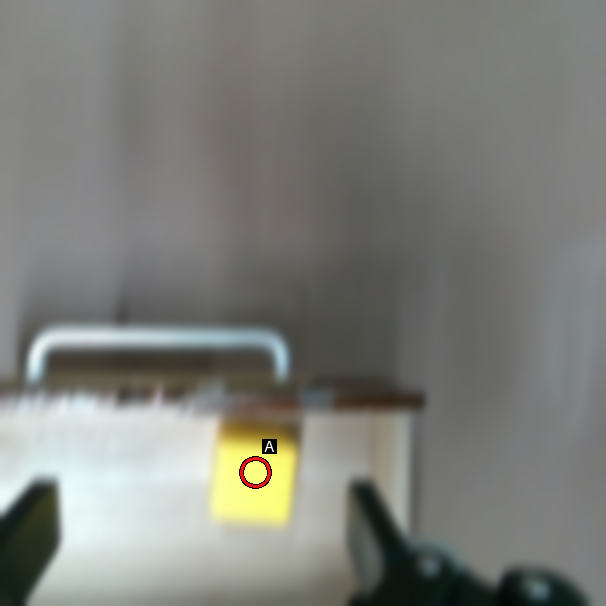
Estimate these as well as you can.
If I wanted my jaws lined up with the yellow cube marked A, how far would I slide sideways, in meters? Right by 0.023m.
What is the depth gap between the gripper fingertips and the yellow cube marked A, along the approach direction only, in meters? 0.143m.
